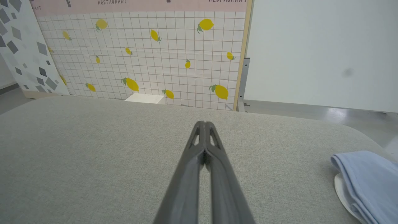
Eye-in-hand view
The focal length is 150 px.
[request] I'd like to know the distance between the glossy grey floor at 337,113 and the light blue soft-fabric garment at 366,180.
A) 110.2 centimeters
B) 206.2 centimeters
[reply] A
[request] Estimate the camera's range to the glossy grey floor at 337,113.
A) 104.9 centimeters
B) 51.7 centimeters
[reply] A
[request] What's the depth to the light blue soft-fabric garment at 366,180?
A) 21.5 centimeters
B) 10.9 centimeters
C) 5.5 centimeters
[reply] A
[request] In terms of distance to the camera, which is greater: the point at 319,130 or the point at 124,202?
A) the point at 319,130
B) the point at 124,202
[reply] A
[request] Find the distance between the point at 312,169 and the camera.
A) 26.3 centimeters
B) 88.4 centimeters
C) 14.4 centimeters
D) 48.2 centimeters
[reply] A
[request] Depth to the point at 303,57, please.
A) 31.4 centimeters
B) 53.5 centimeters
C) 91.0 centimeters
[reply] C
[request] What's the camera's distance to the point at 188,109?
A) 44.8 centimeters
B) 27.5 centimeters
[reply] A
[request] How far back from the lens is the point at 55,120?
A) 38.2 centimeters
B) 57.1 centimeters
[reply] A
